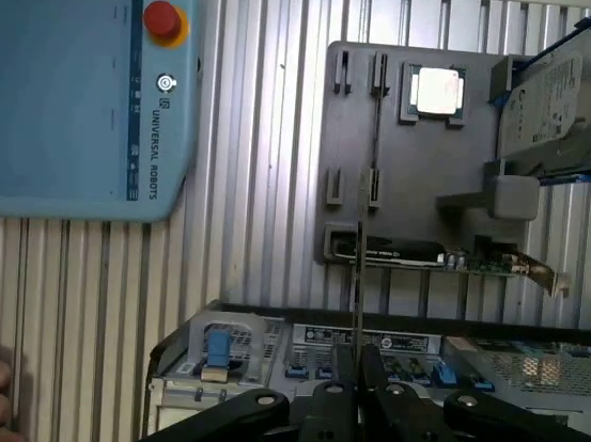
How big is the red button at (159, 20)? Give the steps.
Physical size: about 3.0 cm
Edge pixels: (143, 20), (181, 20)
Apparent size = 181 - 143 = 38 px
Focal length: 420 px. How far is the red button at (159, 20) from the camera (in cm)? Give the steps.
Distance = focal length * physical size / apparent size = 420 * 3.0 / 38 = 33.2 cm
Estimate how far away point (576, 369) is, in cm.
33.5
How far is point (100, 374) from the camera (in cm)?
41.3
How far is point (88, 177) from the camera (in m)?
0.378
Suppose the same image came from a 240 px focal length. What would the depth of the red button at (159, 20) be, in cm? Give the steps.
Distance = focal length * physical size / apparent size = 240 * 3.0 / 38 = 18.9 cm
